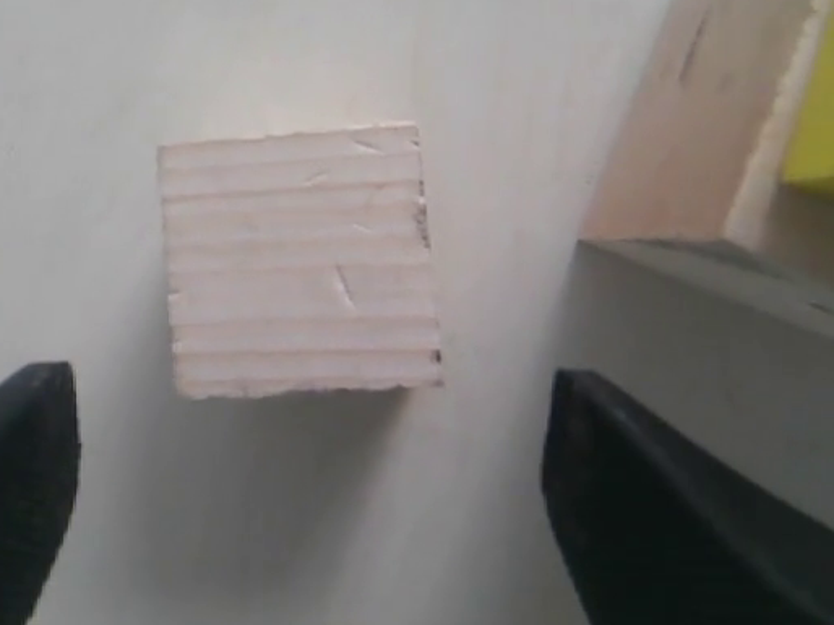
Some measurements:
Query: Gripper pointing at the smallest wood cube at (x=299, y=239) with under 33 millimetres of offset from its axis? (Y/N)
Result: Y.
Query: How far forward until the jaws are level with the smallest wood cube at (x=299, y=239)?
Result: About 35 millimetres.
